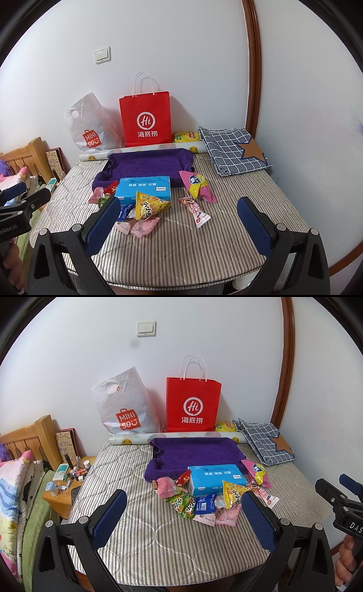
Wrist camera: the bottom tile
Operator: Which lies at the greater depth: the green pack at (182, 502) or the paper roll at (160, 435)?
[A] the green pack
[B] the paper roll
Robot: B
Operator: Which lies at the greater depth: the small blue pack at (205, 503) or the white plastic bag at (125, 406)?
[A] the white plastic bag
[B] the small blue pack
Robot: A
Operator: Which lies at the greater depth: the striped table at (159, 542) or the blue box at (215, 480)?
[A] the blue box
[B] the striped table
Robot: A
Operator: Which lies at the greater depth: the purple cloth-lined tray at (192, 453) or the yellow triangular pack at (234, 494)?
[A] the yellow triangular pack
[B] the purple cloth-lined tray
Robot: B
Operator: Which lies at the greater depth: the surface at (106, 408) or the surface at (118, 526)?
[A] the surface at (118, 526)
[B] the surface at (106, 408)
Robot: B
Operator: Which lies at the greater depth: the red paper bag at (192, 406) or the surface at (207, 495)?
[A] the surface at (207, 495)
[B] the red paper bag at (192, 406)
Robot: B
